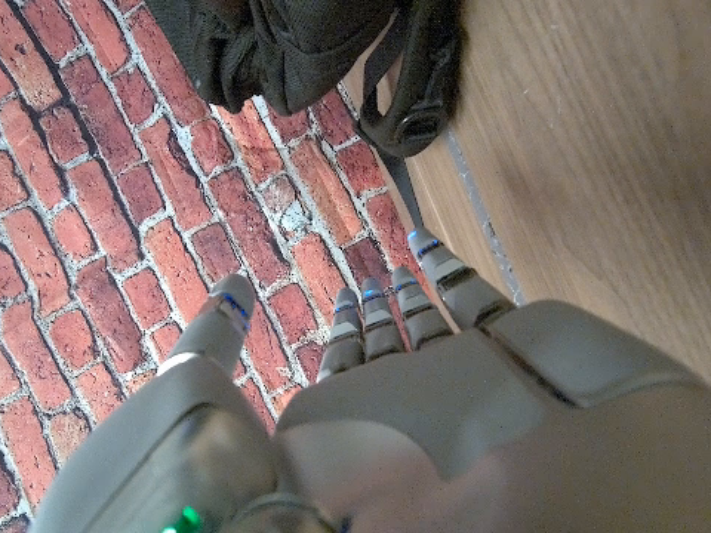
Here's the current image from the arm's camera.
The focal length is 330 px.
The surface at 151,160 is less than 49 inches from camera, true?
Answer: Yep
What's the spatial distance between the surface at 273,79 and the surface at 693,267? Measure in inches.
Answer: 9 inches
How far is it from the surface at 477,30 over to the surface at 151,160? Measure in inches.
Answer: 22 inches
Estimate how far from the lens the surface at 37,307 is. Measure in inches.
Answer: 21 inches
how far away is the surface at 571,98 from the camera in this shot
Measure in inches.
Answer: 6 inches
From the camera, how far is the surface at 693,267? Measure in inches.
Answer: 5 inches
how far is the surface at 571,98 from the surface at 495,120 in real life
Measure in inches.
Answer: 2 inches
